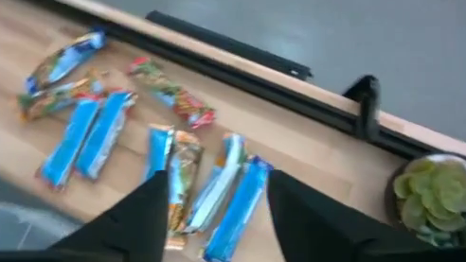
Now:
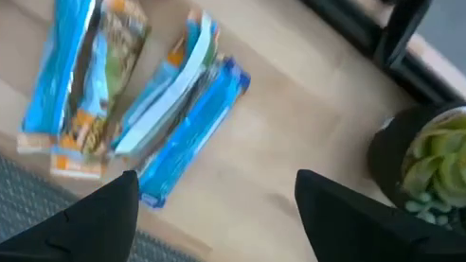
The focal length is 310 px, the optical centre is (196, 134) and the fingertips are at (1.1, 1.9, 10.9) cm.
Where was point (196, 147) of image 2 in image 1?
[244, 217]
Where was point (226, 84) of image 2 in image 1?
[257, 172]
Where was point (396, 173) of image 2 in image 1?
[396, 214]
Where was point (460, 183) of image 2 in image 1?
[446, 213]
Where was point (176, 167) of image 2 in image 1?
[233, 234]
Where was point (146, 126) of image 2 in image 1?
[208, 206]
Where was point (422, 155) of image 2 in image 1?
[405, 195]
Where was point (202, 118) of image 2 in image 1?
[244, 197]
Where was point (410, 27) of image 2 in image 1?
[371, 110]
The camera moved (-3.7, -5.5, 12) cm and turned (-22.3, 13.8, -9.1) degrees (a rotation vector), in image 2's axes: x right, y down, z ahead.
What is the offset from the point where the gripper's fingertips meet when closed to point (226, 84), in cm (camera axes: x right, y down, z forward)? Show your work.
Match in image 1: (257, 172)
Lens distortion: small
Without the rotation = (257, 172) rotated by (22.3, -13.8, 9.1) degrees = (184, 53)
Parallax in x = 184 - 226 = -42 px
Pixels from centre = 184 - 196 = -12 px
Depth = (focal length * move right - pixels from centre * move ahead) / parallax = (310 * (-3.7) - (-12) * 12) / (-42) = (-1147 - (-144)) / (-42) = -1003 / (-42) = 23.9 cm
Right of the camera = (x - centre x) * depth / focal length = (226 - 196) * 23.9 / 310 = 2.3 cm
Down from the camera = (y - centre y) * depth / focal length = (84 - 134) * 23.9 / 310 = -3.9 cm
Offset = (right, down, depth) - fingertips = (2.3, -3.9, 23.9) - (1.1, 1.9, 10.9) = (1.2, -5.8, 13.0) cm
Between the fingers? no
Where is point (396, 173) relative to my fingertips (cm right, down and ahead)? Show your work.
Match in image 1: (396, 214)
Lens distortion: small
Without the rotation = (396, 214) rotated by (22.3, -13.8, 9.1) degrees = (294, 110)
Parallax in x = 294 - 396 = -102 px
Pixels from centre = 294 - 196 = 98 px
Depth = (focal length * move right - pixels from centre * move ahead) / parallax = (310 * (-3.7) - 98 * 12) / (-102) = (-1147 - 1176) / (-102) = -2323 / (-102) = 22.8 cm
Right of the camera: about 14.9 cm
Down from the camera: about 2.9 cm
Offset = (right, down, depth) - fingertips = (14.9, 2.9, 22.8) - (1.1, 1.9, 10.9) = (13.8, 1.0, 11.9) cm
Between the fingers? no
